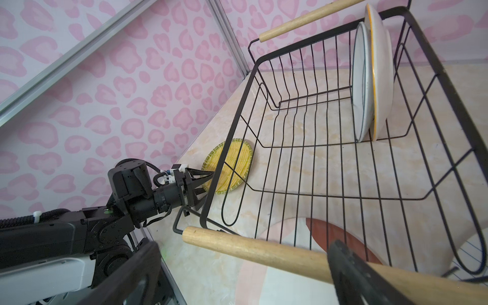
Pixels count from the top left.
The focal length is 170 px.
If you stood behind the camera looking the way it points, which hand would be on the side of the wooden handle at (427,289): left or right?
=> right
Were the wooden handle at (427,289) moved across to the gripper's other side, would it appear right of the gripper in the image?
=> no
